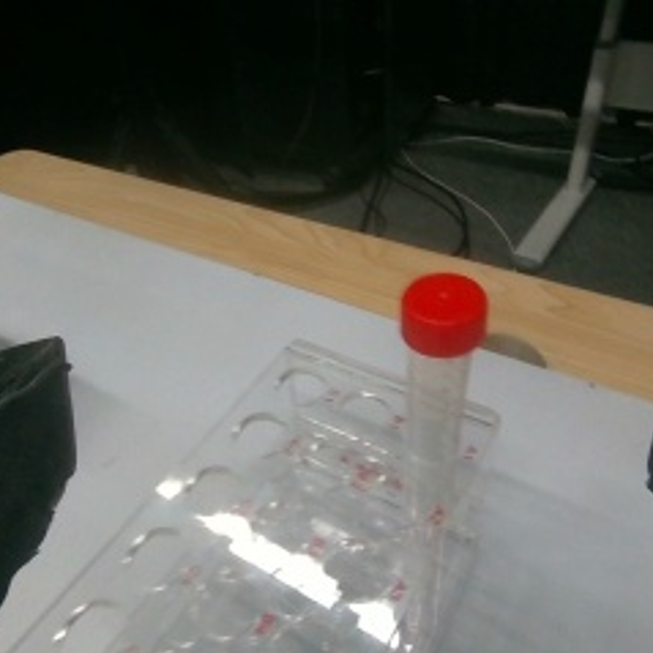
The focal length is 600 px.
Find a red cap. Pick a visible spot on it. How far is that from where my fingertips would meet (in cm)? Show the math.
Where the fingertips would meet: pixel (346, 361), depth ≈ 11.2 cm
Red cap: pixel (443, 301), depth ≈ 14.3 cm
Ahead = object depth − fingertip depth = 14.3 − 11.2 = 3.1 cm
Right of the fingertips ≈ 2.6 cm
Down from the fingertips ≈ -1.3 cm
Straight-line distance = √(ahead² + right² + down²) = √(3.1² + 2.6² + (-1.3)²) = 4.2 cm
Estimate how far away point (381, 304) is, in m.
0.375
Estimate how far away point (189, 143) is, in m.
1.597
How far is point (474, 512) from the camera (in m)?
0.240
